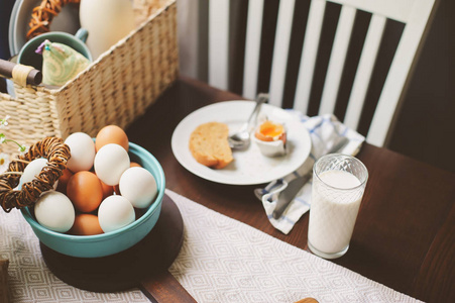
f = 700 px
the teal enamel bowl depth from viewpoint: 868 mm
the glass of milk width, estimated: 63 mm
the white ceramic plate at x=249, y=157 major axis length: 217 mm
